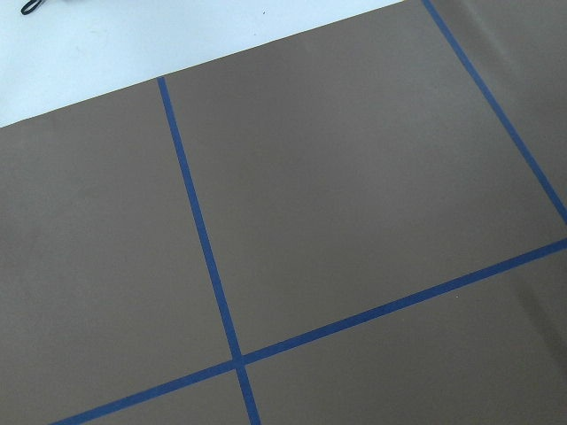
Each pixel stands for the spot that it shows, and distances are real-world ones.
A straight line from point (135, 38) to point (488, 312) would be 623 mm long.
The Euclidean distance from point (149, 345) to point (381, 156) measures 336 mm.
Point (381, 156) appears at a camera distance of 528 mm.
